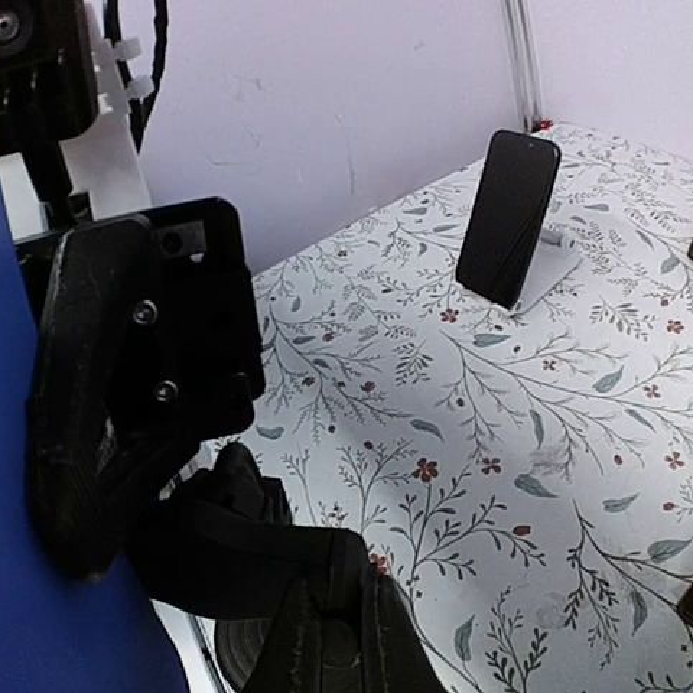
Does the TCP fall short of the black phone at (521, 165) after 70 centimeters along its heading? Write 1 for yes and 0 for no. 0
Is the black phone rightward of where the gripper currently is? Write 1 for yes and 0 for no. 1
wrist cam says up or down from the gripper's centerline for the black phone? up
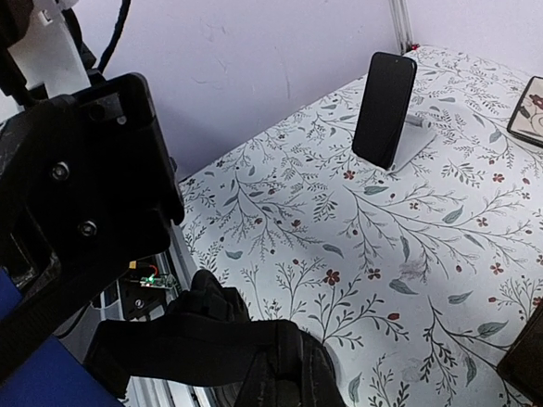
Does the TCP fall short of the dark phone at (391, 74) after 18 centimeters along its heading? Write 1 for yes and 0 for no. 1
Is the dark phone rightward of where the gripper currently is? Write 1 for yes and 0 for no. 1
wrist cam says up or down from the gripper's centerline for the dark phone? up
